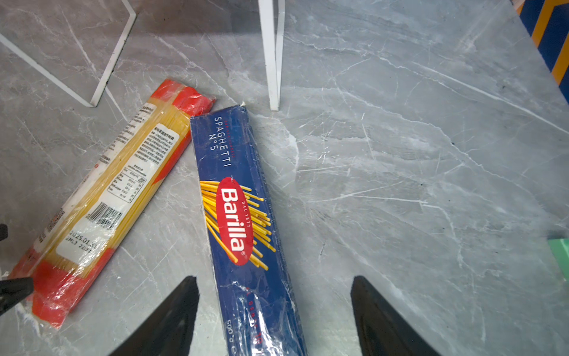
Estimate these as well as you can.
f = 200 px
Input: Camera-wise, point (476, 203) or point (300, 31), which is closer?
[A] point (300, 31) [B] point (476, 203)
Output: B
Input: In this image, which is closer: point (467, 107) or point (108, 85)?
[A] point (108, 85) [B] point (467, 107)
Output: B
Input: Estimate depth: point (123, 324).
[A] 32.9 cm [B] 20.8 cm [C] 13.2 cm
Output: B
Input: How far into the scene is point (244, 273), counting from the camera?
[A] 17.8 cm [B] 62.4 cm [C] 33.3 cm [D] 9.5 cm
Output: A
Input: Quick one: depth of point (423, 55)?
[A] 31.4 cm [B] 18.7 cm
Output: A
